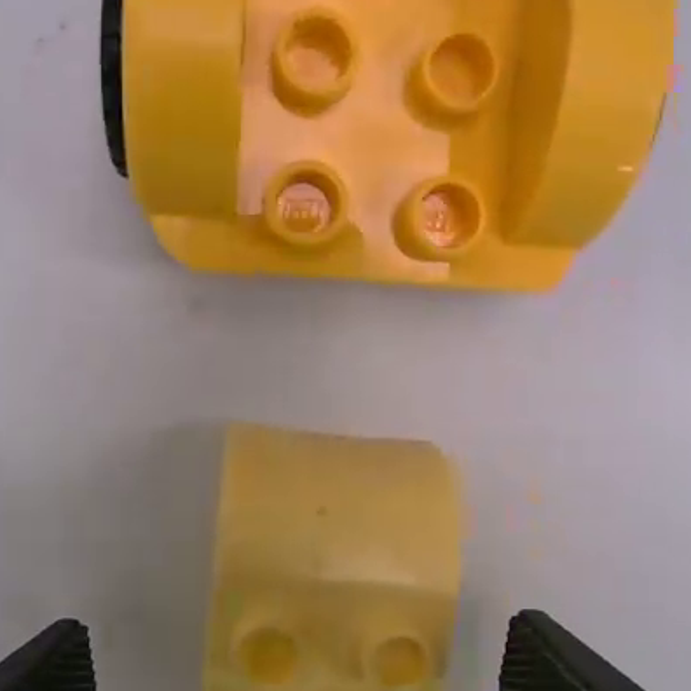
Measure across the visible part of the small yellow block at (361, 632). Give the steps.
Physical size ≈ 3.0 cm
Edge pixels: (209, 619), (452, 641)
Size in the image = √((452 − 209)² + (641 − 619)²) = 244 px
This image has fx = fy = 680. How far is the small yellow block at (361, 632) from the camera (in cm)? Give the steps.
Distance from the camera = focal length × physical size / size in the image = 680 × 3.0 / 244 = 8.4 cm
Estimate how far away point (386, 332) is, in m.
0.103
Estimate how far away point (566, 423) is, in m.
0.108
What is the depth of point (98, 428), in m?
0.101
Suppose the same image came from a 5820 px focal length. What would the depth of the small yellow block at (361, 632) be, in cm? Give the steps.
Distance from the camera = focal length × physical size / size in the image = 5820 × 3.0 / 244 = 71.6 cm
